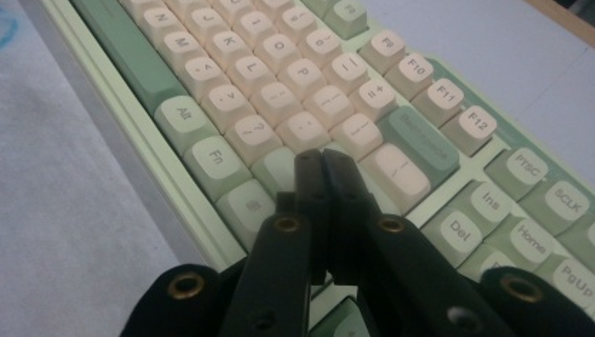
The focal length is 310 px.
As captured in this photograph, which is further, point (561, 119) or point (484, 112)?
point (561, 119)

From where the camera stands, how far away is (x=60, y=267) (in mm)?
110

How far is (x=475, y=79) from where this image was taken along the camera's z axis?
8.53 inches

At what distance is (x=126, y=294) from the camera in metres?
0.111

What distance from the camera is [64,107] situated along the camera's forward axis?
142 millimetres

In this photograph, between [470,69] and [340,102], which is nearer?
[340,102]

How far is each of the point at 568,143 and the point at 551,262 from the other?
0.132 m

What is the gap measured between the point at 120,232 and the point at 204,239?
0.040 meters

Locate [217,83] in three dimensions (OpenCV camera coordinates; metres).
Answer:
(-0.034, -0.036, 0.131)

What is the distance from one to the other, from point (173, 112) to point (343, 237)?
0.084 meters

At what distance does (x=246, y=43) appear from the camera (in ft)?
0.489

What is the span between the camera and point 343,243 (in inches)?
2.98

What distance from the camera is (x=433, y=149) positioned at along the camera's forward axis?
0.128 m

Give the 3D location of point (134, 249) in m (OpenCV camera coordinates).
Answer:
(-0.063, 0.031, 0.119)

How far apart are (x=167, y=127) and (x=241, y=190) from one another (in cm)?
4.0

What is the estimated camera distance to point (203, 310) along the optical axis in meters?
0.052

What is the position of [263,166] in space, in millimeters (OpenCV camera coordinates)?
(-13, -1, 115)

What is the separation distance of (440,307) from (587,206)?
11.7cm

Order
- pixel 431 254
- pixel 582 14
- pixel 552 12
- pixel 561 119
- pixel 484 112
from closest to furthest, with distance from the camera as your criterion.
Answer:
pixel 431 254 → pixel 484 112 → pixel 561 119 → pixel 552 12 → pixel 582 14

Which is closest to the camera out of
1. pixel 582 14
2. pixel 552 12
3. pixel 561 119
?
pixel 561 119

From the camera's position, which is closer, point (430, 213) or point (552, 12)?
point (430, 213)

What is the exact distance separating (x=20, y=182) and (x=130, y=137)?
48 millimetres

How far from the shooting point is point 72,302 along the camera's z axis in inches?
4.18
